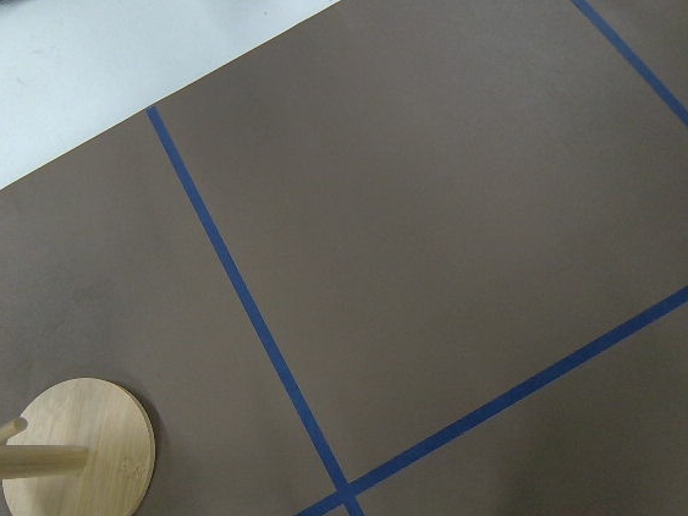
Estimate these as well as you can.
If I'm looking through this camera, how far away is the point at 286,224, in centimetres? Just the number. 50.0
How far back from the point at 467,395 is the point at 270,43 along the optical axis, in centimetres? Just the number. 12.2
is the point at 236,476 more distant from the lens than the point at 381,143 no
